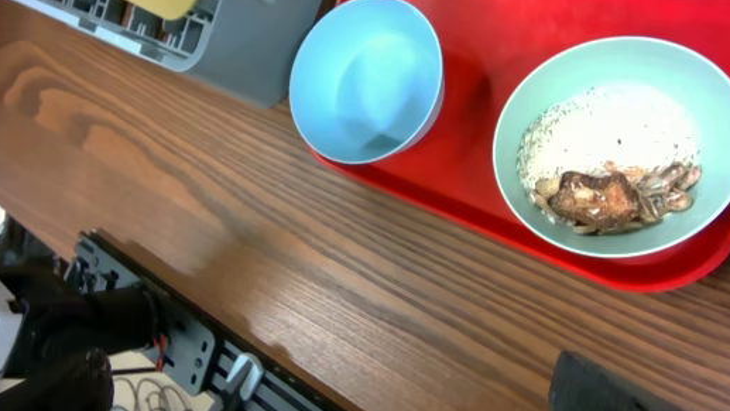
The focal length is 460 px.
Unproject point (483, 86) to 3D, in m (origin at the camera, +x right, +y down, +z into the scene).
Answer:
(0.084, -0.084, 0.332)

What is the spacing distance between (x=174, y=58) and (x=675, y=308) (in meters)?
0.372

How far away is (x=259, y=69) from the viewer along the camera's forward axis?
0.369 metres

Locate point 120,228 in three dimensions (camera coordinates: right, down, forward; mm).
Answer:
(-282, 26, 507)

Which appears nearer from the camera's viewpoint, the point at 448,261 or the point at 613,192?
the point at 613,192

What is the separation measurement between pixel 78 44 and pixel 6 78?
18.1cm

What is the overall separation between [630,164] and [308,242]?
0.793 ft

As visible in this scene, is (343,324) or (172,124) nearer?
(343,324)

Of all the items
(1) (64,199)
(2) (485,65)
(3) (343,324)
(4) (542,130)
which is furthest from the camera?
(1) (64,199)

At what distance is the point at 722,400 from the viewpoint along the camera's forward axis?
0.273 metres

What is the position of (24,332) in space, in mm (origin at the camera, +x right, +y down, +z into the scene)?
(-238, 89, 301)

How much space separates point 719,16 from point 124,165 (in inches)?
21.03

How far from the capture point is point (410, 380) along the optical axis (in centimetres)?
35.3

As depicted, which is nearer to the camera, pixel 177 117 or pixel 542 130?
pixel 542 130

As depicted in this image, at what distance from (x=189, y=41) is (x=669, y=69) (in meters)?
0.402

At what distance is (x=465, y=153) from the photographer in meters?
0.336

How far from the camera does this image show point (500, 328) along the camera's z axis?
325 mm

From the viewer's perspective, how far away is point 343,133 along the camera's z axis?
1.215ft

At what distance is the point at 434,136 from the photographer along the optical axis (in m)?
0.346

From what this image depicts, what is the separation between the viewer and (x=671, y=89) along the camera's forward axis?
0.887 ft

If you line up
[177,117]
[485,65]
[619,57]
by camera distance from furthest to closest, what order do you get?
[177,117], [485,65], [619,57]

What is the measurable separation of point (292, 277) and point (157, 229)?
182mm

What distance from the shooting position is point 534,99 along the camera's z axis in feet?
0.951
